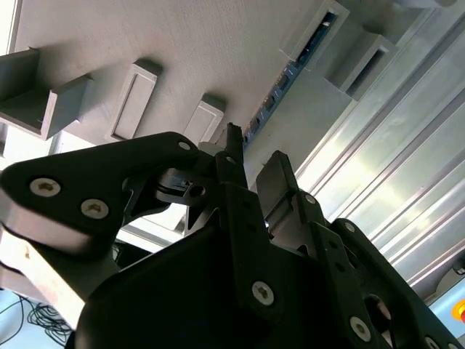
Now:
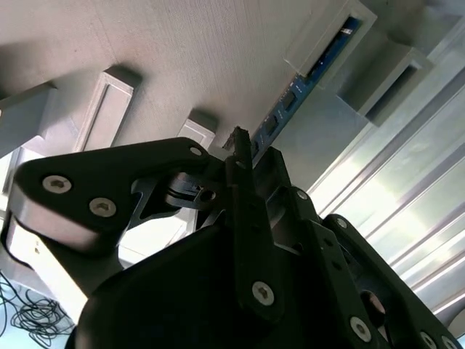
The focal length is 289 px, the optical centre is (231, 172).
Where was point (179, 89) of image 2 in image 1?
[193, 77]
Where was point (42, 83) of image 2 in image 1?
[81, 75]
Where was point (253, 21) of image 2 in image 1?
[253, 18]
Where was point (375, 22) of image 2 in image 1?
[349, 16]
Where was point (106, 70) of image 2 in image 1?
[134, 62]
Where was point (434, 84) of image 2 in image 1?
[406, 66]
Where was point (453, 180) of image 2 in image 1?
[430, 150]
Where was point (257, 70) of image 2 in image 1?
[257, 58]
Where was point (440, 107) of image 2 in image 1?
[413, 86]
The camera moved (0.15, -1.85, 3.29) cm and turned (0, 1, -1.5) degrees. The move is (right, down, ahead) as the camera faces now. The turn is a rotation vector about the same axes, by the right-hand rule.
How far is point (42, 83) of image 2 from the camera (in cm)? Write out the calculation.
Same point in image 1: (81, 75)
Lens distortion: small
Without the rotation = (81, 75) rotated by (0, -1, 1.5) degrees = (77, 70)
Shift in x = 77 - 42 = 35 px
Pixels from centre = 77 - 231 = -154 px
Depth = (focal length * move right - pixels from centre * move ahead) / shift = (289 * 0.15 - (-154) * 3.29) / 35 = (43.35 - (-506.66)) / 35 = 550.01 / 35 = 15.7 cm
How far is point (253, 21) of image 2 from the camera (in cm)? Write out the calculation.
Same point in image 1: (253, 18)
Lens distortion: small
Without the rotation = (253, 18) rotated by (0, -1, 1.5) degrees = (252, 19)
Shift in y = 19 - 21 = -2 px, too small to triangulate
Depth by eye ≈ 13.8 cm
